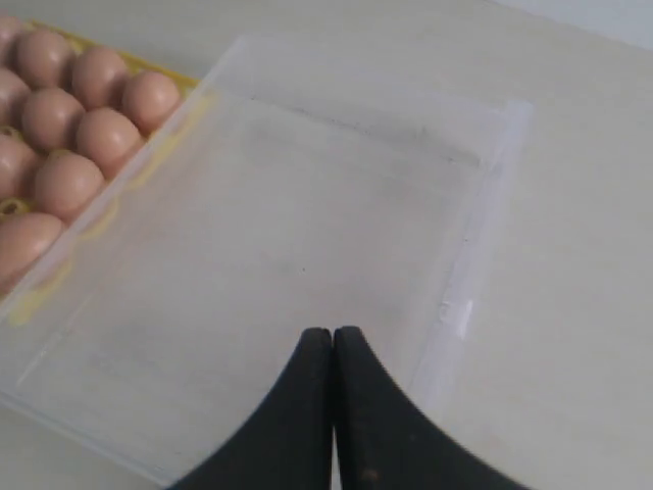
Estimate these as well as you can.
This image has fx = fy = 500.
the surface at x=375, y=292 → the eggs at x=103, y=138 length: 216 mm
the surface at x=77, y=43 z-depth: 434 mm
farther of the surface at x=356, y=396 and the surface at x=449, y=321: The surface at x=449, y=321
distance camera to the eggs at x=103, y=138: 337 mm
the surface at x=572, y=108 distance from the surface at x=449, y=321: 301 mm
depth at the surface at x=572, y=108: 500 mm
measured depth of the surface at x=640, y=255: 410 mm
